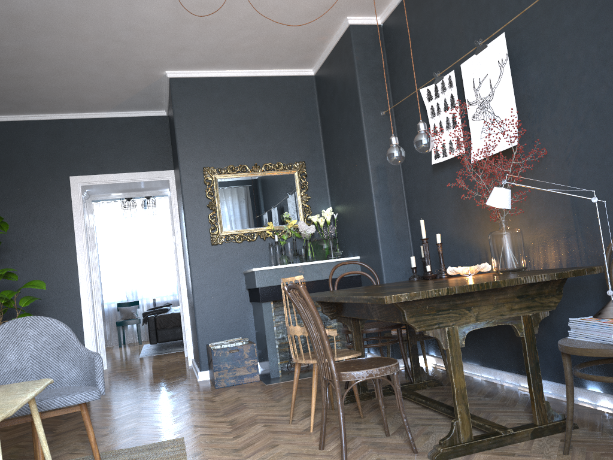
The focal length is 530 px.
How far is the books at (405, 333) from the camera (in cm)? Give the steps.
Endpoints: (391, 334), (421, 333)
True size ≈ 23.3 cm
Size in the image = √((421 − 391)² + (334 − 333)²) = 30 px
Distance = focal length × true size ÷ size in the image = 530 × 23.3 ÷ 30 = 411.6 cm
